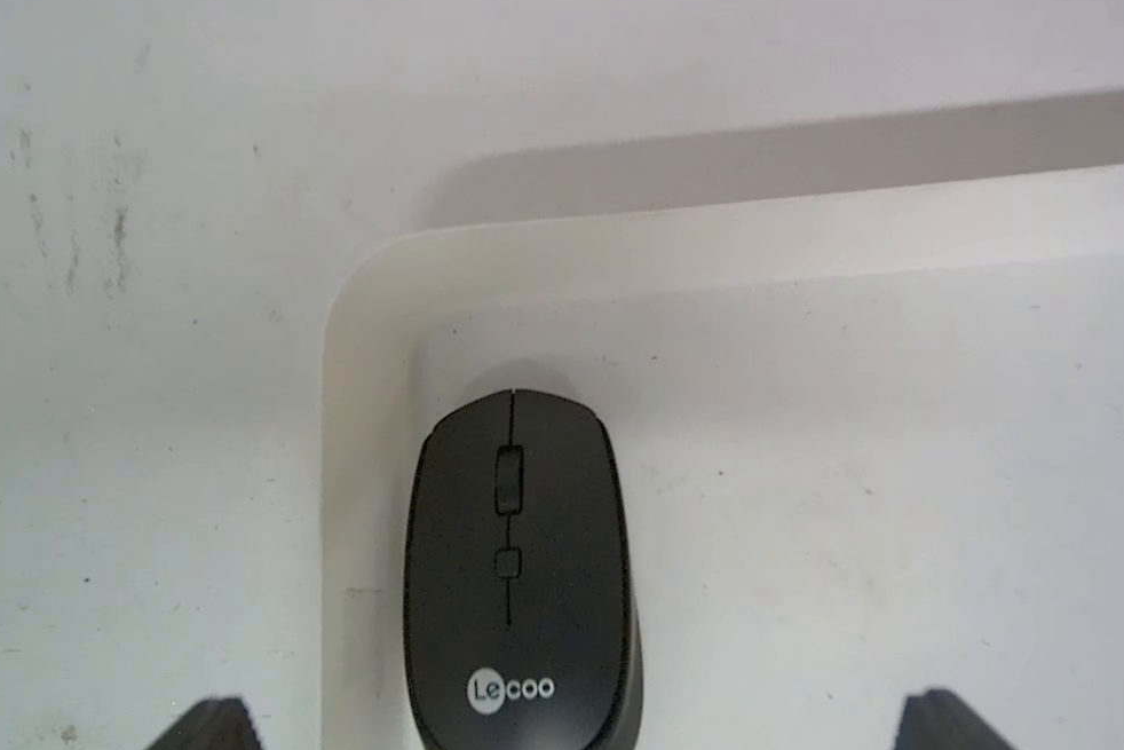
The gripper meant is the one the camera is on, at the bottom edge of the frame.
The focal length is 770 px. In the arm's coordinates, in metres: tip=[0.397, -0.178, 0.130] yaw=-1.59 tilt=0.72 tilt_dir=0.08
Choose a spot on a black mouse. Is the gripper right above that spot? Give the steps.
Black mouse: pixel (519, 610)
Going straight down, the gripper lands at: (615, 621)
Error right in the image ≈ -0.023 m
Error up in the image ≈ 0.002 m
Image right, in the arm's axes = (cos(yaw), sin(yaw)) = (cos(-1.59), sin(-1.59)) = (-0.019, -1.000)
Image up, in the arm's axes = (-sin(yaw), cos(yaw)) = (1.000, -0.019)
Move = error right · image right + error up · image up = -0.023 · (-0.019, -1.000) + 0.002 · (1.000, -0.019) = (0.002, 0.023) m
Goal = tip + move = (0.397, -0.178) + (0.002, 0.023) = (0.399, -0.155) m
Distance to move = √(0.002² + 0.023²) = 0.023 m
Lined up (within 0.02 m)? 0.023 ≥ 0.02, so no
